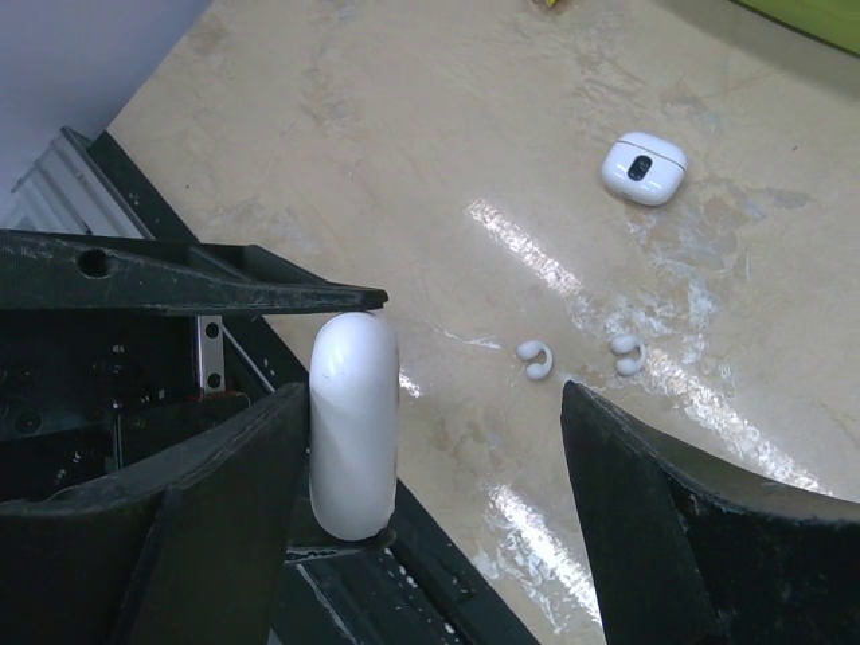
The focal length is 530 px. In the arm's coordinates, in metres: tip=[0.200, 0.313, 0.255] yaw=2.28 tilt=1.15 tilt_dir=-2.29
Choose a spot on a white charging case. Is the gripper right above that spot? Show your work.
White charging case: pixel (642, 168)
Spot straight below the gripper: (544, 436)
Gap right in the image ≈ 0.079 m
Gap up in the image ≈ 0.177 m
Image right, in the arm's axes = (cos(yaw), sin(yaw)) = (cos(2.28), sin(2.28)) = (-0.651, 0.759)
Image up, in the arm's axes = (-sin(yaw), cos(yaw)) = (-0.759, -0.651)
Move = gap right · image right + gap up · image up = 0.079 · (-0.651, 0.759) + 0.177 · (-0.759, -0.651) = (-0.186, -0.055) m
Target = tip + move = (0.200, 0.313) + (-0.186, -0.055) = (0.014, 0.258) m
Distance to move = √((-0.186)² + (-0.055)²) = 0.194 m
Lined up (within 0.02 m)? 0.194 ≥ 0.02, so no
